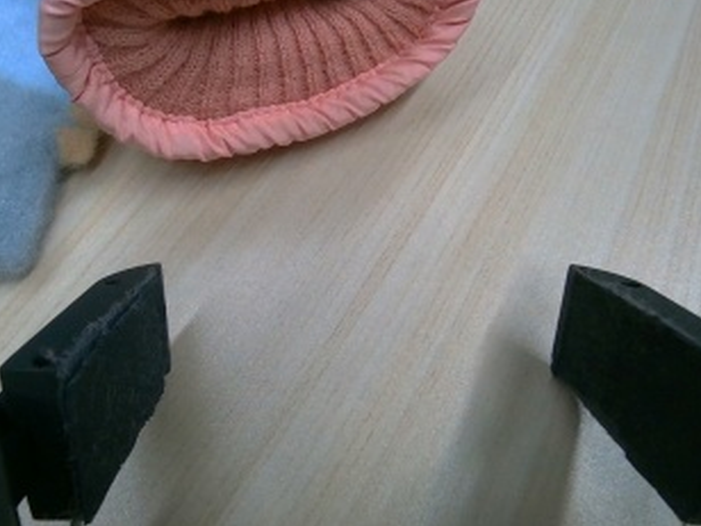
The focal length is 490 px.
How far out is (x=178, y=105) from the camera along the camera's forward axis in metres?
0.109

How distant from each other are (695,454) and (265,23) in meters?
0.113

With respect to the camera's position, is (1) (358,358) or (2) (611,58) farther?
(2) (611,58)

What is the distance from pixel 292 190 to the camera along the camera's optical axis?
0.122 m

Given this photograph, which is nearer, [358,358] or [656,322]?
[656,322]

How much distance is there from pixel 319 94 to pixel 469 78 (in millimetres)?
49

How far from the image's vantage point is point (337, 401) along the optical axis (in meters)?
0.098

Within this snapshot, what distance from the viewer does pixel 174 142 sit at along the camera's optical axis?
10.8 cm

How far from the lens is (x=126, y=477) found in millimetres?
89

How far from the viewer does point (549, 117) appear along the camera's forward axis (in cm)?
13.9

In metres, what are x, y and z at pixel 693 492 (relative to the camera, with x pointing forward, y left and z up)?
(0.065, -0.043, -0.029)

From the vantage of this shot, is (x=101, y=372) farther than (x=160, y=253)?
No

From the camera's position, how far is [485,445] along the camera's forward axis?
0.317ft

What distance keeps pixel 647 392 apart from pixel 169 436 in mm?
81

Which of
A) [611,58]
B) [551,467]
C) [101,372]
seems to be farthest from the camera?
[611,58]

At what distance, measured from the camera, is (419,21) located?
12.3cm

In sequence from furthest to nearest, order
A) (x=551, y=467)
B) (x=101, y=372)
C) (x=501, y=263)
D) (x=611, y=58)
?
(x=611, y=58) → (x=501, y=263) → (x=551, y=467) → (x=101, y=372)

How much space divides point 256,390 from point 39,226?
0.064m

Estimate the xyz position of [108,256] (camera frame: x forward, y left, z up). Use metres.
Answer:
(0.110, 0.056, 0.002)

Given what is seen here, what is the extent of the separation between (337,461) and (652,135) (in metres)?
0.119

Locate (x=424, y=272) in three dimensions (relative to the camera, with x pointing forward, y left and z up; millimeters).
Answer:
(113, -16, -2)

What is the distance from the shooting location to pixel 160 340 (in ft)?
0.270
